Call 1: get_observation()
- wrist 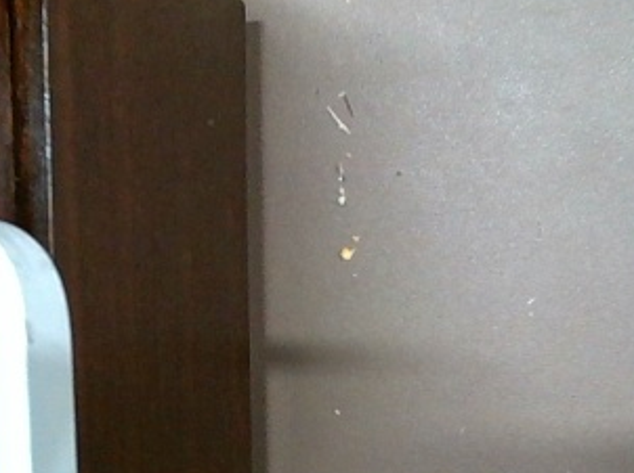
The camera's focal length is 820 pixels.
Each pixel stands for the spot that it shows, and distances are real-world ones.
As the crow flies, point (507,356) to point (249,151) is 11cm.
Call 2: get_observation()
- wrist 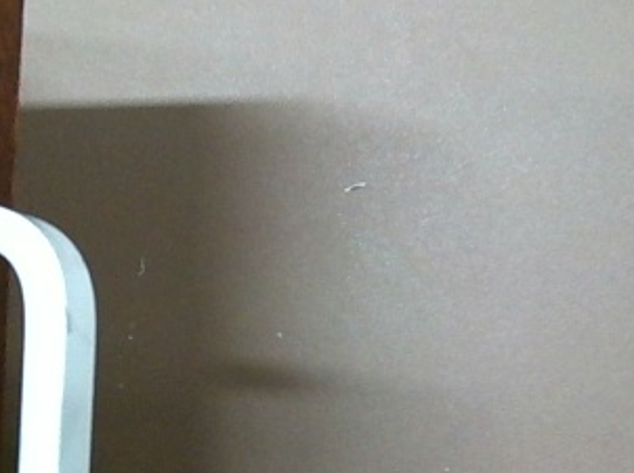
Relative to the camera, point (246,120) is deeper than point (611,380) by 4cm.
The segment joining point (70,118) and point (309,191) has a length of 9cm.
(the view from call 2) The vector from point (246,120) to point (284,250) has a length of 5cm.
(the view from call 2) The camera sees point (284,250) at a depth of 28cm.
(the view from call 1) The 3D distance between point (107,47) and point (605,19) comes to 14cm.
